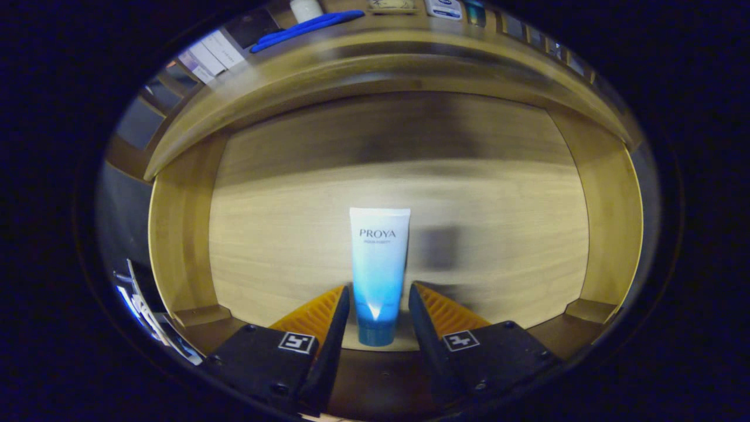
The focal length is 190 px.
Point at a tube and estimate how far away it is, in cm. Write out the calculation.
Position in the image: (368, 255)
Opposite edges: (353, 276), (403, 277)
Span in the image = √((403 − 353)² + (277 − 276)²) = 50 px
Physical span ≈ 3.9 cm
Depth = focal length × physical span ÷ span in the image = 190 × 3.9 ÷ 50 = 14.8 cm
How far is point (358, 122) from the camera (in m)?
0.178
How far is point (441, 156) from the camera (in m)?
0.161
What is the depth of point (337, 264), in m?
0.156
